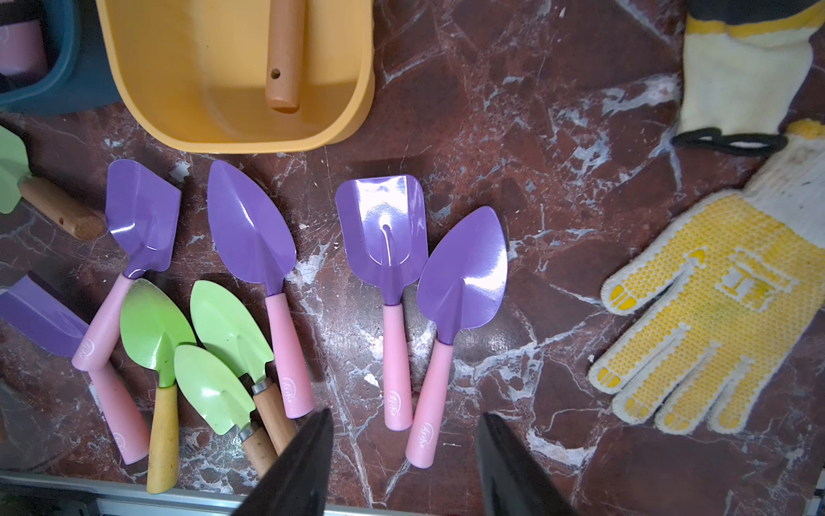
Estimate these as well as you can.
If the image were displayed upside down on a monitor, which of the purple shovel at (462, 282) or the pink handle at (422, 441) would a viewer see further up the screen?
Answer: the pink handle
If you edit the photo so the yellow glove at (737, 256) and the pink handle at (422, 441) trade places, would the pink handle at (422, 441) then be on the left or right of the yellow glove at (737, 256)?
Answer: right
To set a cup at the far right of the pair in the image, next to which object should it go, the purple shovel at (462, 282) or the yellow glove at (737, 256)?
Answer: the yellow glove
